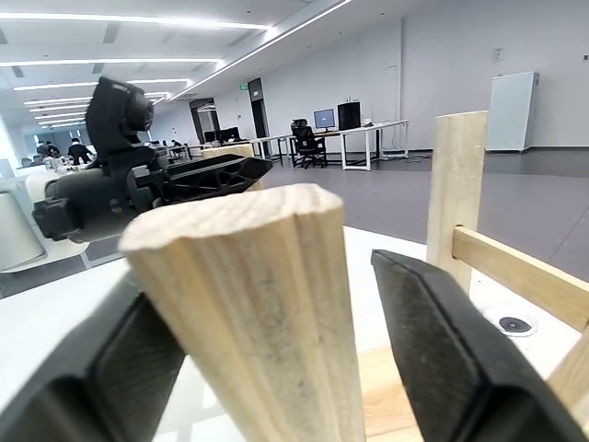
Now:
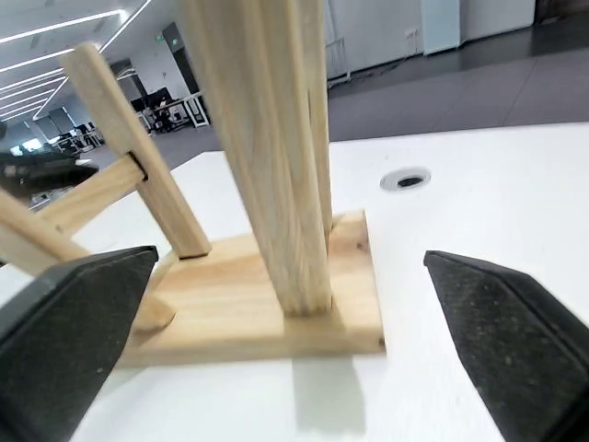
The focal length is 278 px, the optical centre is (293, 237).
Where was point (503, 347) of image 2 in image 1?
on the gripper
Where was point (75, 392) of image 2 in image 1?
on the gripper
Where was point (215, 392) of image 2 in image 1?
out of view
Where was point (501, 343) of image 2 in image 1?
on the gripper
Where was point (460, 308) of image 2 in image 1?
on the gripper
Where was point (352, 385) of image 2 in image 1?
out of view
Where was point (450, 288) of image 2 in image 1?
on the gripper
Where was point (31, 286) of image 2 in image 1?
on the gripper
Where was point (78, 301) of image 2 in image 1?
on the gripper
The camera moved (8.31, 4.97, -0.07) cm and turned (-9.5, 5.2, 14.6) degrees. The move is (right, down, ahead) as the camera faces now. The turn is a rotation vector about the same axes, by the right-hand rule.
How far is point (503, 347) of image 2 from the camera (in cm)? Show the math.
Same point in image 1: it moves with the camera, so can't triangulate
Depth by eye ≈ 6.3 cm
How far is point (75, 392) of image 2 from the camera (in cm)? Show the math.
Same point in image 1: it moves with the camera, so can't triangulate
Depth by eye ≈ 6.2 cm
